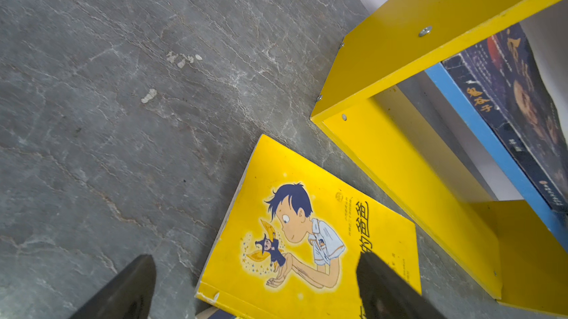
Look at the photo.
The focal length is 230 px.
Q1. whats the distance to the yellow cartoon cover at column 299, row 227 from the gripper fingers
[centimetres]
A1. 13.5 centimetres.

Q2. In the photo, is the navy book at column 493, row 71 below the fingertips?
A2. No.

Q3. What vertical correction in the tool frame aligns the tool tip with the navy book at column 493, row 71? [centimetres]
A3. Up: 4.8 centimetres.

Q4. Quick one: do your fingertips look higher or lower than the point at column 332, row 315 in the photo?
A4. Higher.

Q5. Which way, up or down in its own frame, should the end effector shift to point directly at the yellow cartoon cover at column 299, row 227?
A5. Down.

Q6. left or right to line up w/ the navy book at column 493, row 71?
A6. Right.

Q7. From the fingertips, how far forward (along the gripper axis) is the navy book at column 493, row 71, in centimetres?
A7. 14.3 centimetres.

